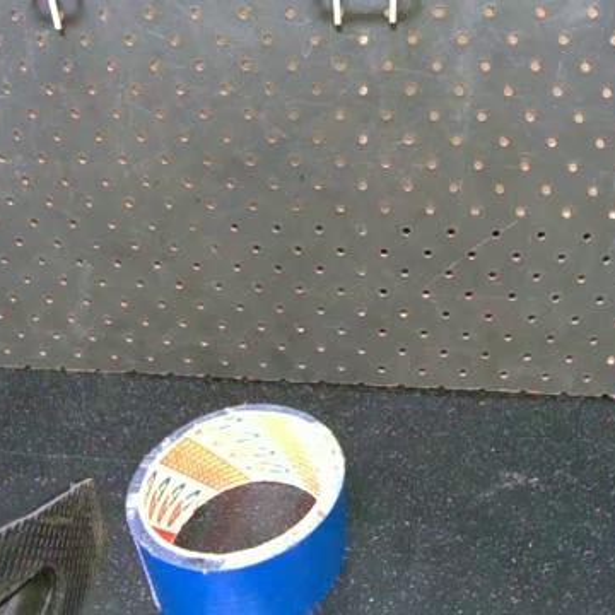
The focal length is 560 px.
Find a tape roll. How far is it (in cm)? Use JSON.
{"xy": [236, 489], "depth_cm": 29.2}
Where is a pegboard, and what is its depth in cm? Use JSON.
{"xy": [556, 197], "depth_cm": 30.8}
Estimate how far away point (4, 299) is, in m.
0.37
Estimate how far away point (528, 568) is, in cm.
25.1
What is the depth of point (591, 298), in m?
0.33
